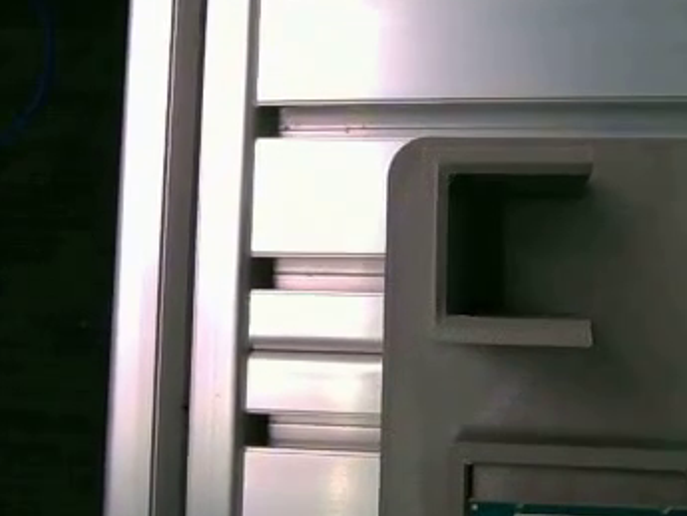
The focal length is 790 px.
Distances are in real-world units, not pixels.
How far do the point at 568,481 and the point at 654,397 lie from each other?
0.029 m

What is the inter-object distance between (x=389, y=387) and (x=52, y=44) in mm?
1027

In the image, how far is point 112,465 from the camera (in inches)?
8.32

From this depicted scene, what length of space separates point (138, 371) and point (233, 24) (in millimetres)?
92

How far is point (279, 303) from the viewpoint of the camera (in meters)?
0.204

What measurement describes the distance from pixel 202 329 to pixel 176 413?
2.3cm

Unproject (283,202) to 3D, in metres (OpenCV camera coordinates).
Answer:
(-0.015, -0.014, 0.204)

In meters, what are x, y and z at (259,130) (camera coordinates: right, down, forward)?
(-0.021, -0.033, 0.207)

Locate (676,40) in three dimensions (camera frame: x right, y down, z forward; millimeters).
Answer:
(81, -53, 182)

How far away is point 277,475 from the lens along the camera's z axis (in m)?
0.203

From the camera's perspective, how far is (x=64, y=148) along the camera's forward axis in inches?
42.30

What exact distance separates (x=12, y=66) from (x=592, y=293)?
107.6 cm

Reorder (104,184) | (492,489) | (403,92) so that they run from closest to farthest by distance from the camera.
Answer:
(492,489)
(403,92)
(104,184)

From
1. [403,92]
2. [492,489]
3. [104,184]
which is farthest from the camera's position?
[104,184]

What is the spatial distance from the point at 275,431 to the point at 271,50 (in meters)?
0.097

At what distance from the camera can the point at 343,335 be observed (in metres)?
0.200

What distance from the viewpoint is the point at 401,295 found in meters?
0.191

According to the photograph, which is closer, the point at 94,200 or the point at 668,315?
the point at 668,315

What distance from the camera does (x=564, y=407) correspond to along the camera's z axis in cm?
18.1

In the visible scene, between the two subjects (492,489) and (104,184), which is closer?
(492,489)

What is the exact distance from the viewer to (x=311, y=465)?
0.201 m

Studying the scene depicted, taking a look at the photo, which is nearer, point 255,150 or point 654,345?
point 654,345

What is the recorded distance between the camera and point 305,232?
0.664 feet
